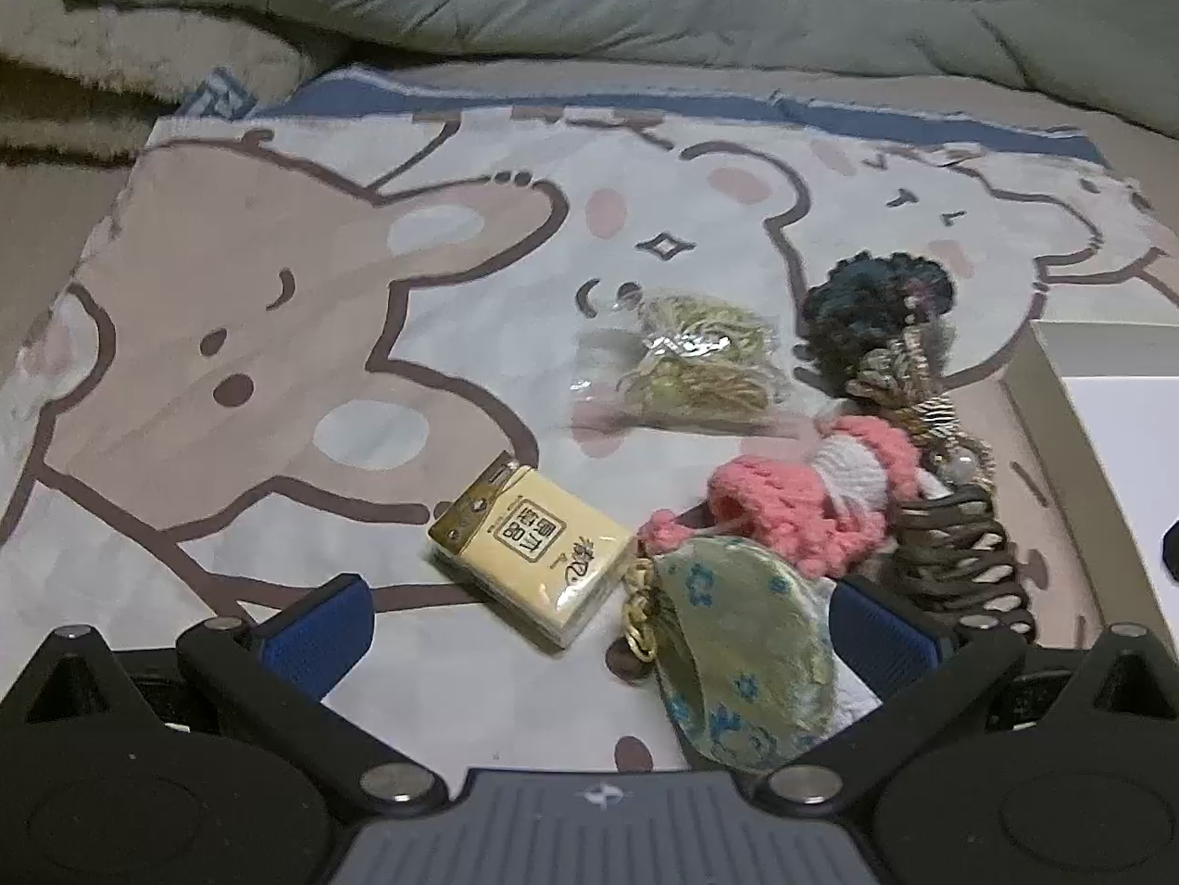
Is pulling the green floral pouch to the left in the photo a way to move it away from the yellow tissue pack?

No.

Which arrow key, right or left, moves a cursor on this image from the yellow tissue pack toward the green floral pouch?

Right.

